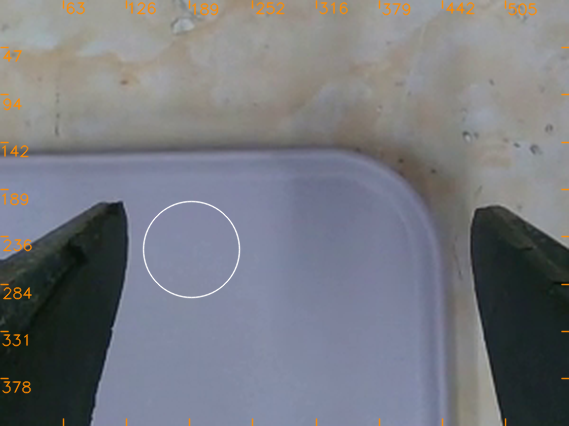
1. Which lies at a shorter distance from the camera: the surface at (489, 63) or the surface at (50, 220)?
The surface at (489, 63).
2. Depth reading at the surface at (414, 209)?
About 0.230 meters.
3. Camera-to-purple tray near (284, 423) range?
About 0.251 meters.
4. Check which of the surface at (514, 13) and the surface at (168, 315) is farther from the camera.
The surface at (168, 315).
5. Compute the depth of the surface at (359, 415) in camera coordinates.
About 0.245 meters.
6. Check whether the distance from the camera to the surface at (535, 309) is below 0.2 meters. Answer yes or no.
Yes.
